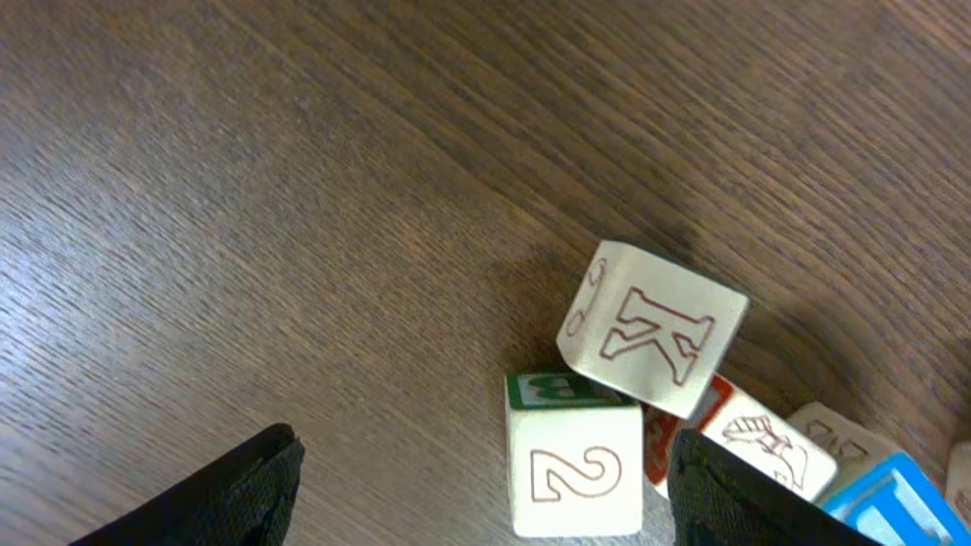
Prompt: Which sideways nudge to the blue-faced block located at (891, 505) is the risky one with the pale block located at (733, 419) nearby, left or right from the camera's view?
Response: left

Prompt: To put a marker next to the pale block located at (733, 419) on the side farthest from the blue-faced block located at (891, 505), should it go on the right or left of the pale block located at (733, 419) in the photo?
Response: left

